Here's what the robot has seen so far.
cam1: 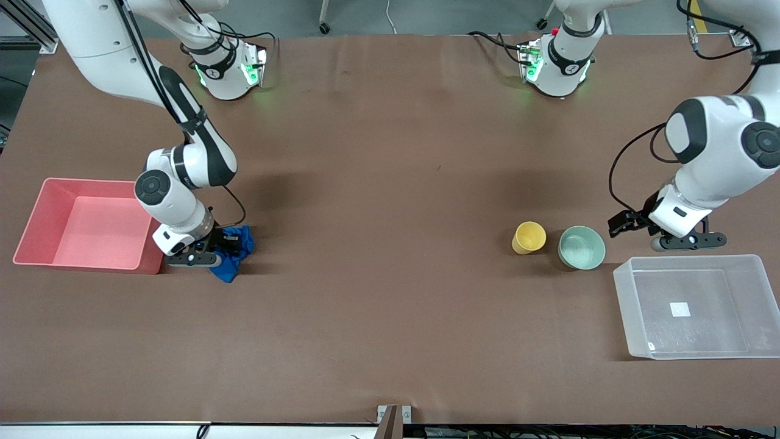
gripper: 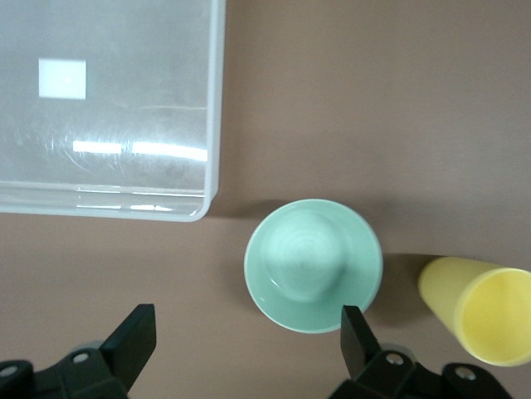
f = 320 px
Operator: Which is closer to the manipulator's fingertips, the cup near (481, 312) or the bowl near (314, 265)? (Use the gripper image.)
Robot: the bowl
